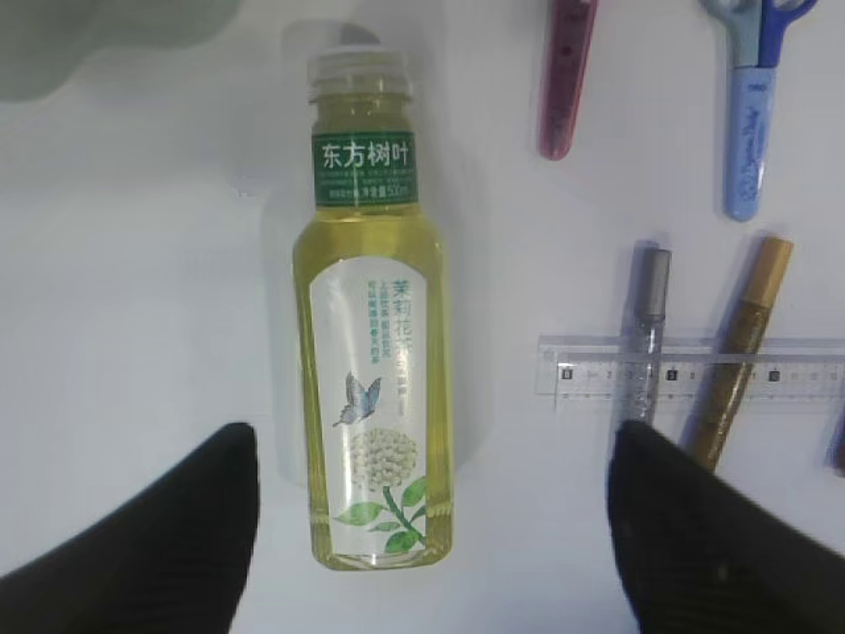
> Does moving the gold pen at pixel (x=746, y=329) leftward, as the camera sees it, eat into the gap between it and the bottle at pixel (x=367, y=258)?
Yes
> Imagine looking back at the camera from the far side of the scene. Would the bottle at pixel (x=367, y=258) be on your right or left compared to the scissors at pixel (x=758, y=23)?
Right
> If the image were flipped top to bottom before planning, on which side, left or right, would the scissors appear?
Right
